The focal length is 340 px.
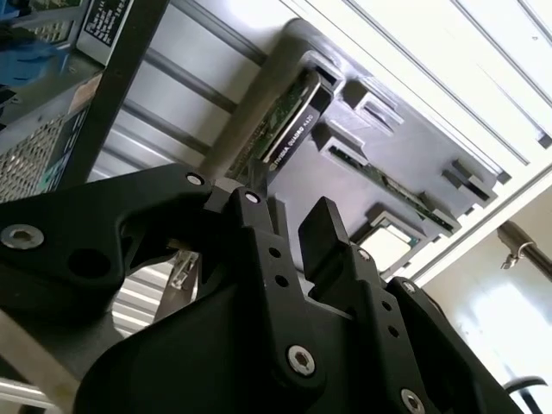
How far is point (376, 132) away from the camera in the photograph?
256 millimetres

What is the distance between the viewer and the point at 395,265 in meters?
0.334

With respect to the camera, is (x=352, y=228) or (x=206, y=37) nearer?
(x=206, y=37)

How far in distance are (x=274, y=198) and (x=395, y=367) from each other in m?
0.213

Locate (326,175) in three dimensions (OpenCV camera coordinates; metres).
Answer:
(0.041, -0.025, 0.275)

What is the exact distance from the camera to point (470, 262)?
152.7 cm

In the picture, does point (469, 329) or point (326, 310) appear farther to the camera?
point (469, 329)

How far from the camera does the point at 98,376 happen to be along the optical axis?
0.052m

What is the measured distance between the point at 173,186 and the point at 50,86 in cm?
10.4

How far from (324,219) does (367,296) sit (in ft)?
0.168

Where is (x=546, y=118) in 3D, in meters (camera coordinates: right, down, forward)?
(0.214, -0.069, 0.266)

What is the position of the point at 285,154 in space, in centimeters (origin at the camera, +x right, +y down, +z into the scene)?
(0.6, -2.7, 18.1)

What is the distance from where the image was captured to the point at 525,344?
1938 millimetres

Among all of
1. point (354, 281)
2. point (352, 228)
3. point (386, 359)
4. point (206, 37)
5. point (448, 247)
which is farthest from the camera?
point (448, 247)

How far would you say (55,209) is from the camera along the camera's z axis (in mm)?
71

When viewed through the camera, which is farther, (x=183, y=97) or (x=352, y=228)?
(x=352, y=228)

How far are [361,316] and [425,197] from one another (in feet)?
0.746

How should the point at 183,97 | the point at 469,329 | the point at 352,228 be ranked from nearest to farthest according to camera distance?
1. the point at 183,97
2. the point at 352,228
3. the point at 469,329

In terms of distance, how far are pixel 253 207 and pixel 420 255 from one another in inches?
11.11

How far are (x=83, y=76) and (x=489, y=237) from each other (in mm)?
1645

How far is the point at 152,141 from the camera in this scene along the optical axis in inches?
10.08

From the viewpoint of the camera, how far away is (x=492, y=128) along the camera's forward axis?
267 mm

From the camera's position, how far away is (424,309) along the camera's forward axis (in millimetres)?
102
